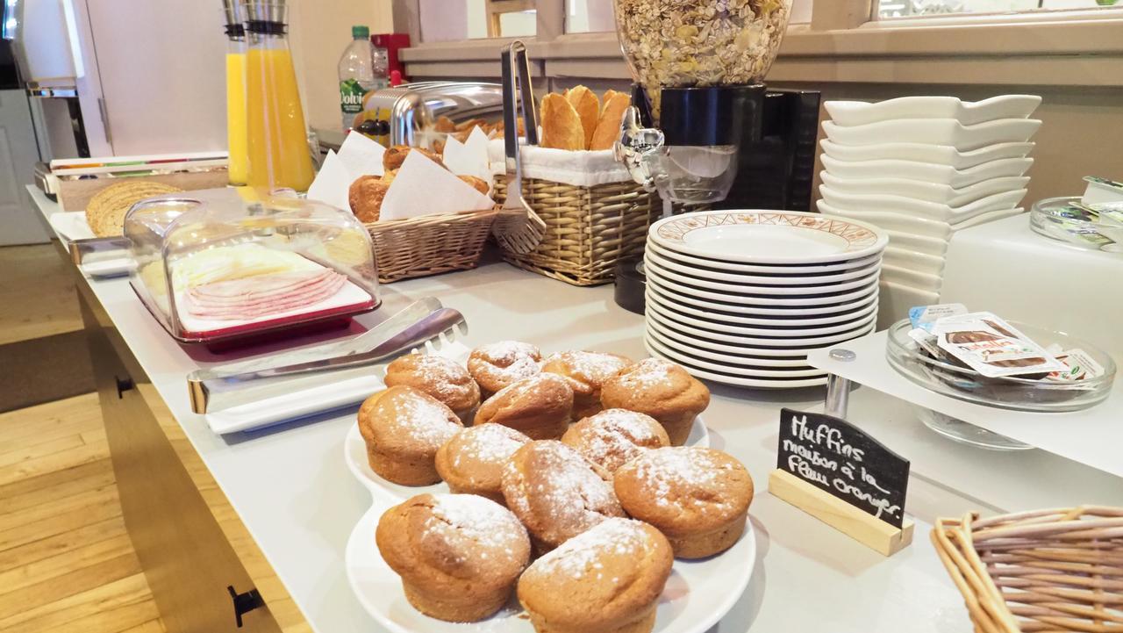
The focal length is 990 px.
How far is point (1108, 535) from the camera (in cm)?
39.9
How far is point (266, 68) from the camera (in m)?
1.137
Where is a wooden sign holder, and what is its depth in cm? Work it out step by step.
Position in the image: (840, 514)
Endpoints: (768, 478), (907, 545)
Size in pixels = √((907 - 768)² + (545 - 478)²) = 154 px
Physical size ≈ 8.2 cm
Distance = focal length × physical size / size in pixels = 990 × 8.2 / 154 = 52.7 cm
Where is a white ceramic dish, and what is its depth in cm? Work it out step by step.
Position in the image: (411, 490)
Endpoints: (354, 473), (708, 440)
Size in pixels = √((708 - 354)² + (473 - 440)²) = 356 px
Physical size ≈ 19.7 cm
Distance = focal length × physical size / size in pixels = 990 × 19.7 / 356 = 54.8 cm
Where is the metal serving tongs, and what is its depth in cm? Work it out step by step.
Position in the image: (327, 360)
Endpoints: (192, 400), (461, 320)
Size in pixels = √((461 - 192)² + (400 - 320)²) = 281 px
Physical size ≈ 19.5 cm
Distance = focal length × physical size / size in pixels = 990 × 19.5 / 281 = 68.7 cm
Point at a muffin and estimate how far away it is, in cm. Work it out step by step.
Position in the image: (454, 553)
Endpoints: (376, 529), (518, 575)
Size in pixels = √((518 - 376)² + (575 - 529)²) = 149 px
Physical size ≈ 6.6 cm
Distance = focal length × physical size / size in pixels = 990 × 6.6 / 149 = 43.9 cm
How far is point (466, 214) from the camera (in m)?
0.961
